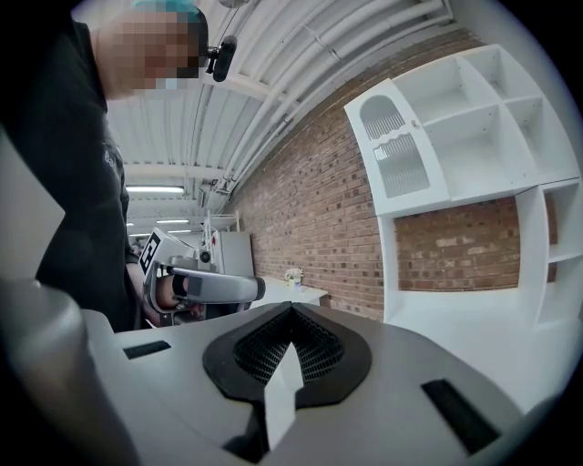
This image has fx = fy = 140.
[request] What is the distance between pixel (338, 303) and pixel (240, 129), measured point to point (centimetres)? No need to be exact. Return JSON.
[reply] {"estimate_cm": 245}
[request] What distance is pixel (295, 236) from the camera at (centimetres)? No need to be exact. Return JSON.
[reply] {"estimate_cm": 149}
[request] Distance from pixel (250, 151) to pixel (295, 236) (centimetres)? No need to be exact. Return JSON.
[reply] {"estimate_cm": 129}
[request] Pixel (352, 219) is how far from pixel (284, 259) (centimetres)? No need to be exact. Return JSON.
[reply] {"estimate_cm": 98}
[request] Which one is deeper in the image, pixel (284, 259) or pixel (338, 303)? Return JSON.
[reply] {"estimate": "pixel (284, 259)"}
